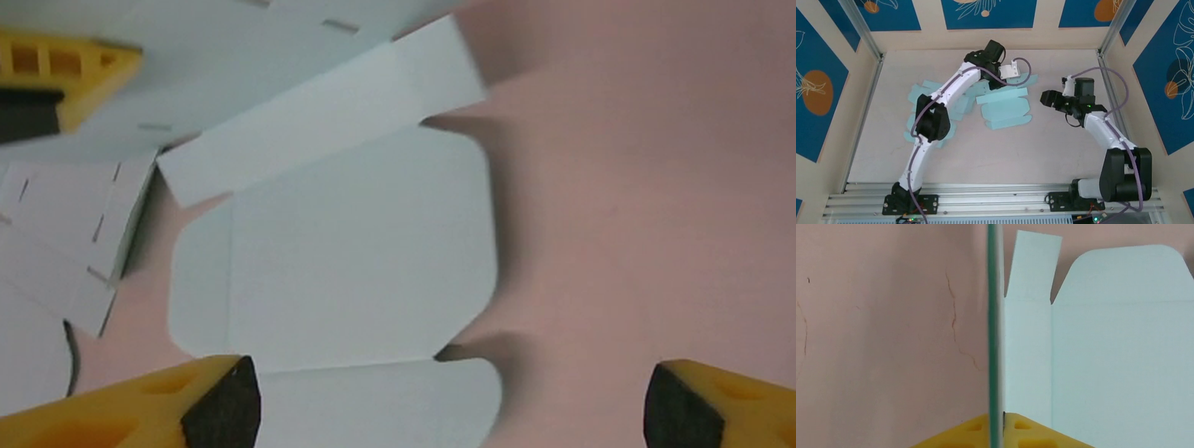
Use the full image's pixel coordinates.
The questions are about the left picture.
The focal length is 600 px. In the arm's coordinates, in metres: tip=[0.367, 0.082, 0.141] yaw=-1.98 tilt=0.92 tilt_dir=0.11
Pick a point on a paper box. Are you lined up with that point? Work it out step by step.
Paper box: pixel (338, 248)
Spot straight below the gripper: (662, 370)
Offset right in the picture ≈ -0.148 m
Offset up in the picture ≈ 0.053 m
Picture right, in the arm's axes = (cos(yaw), sin(yaw)) = (cos(-1.98), sin(-1.98)) = (-0.398, -0.917)
Picture up, in the arm's axes = (-sin(yaw), cos(yaw)) = (0.917, -0.398)
Move = offset right * picture right + offset up * picture up = -0.148 * (-0.398, -0.917) + 0.053 * (0.917, -0.398) = (0.108, 0.115) m
Target = tip + move = (0.367, 0.082) + (0.108, 0.115) = (0.475, 0.197) m
Length of the move = sqrt(0.108^2 + 0.115^2) = 0.158 m
Lined up (within 0.02 m)? 0.158 >= 0.02, so no
